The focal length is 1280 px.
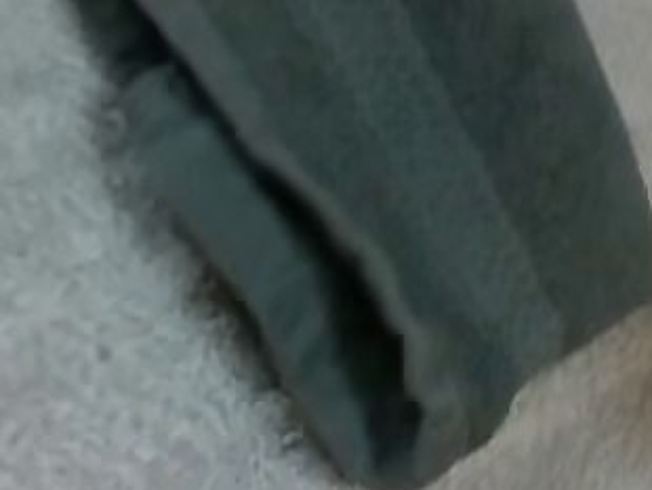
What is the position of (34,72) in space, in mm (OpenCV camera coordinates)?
(-70, -42, 324)

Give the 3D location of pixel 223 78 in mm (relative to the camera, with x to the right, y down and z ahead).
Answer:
(-25, -41, 322)

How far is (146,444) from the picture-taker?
1.016 ft

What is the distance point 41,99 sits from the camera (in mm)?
323

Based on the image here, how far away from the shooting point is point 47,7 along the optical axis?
0.332m

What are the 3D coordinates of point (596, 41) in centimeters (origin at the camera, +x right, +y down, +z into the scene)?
(9.9, -7.5, 46.7)

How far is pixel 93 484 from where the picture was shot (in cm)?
29.9

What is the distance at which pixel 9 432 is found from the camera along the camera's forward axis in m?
0.291

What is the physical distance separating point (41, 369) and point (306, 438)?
0.073 meters

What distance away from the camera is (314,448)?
337 mm

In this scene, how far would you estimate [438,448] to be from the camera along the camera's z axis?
0.333 m

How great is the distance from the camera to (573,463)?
394 mm

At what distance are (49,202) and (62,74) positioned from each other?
0.113 feet

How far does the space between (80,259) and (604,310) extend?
0.165 m

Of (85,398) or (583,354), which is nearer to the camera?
(85,398)

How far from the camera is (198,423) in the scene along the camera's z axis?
1.049ft

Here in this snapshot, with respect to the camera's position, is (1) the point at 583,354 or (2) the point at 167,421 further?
(1) the point at 583,354

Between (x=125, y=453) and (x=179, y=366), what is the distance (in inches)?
1.05

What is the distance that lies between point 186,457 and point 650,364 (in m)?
0.185

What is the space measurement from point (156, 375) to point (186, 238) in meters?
0.038
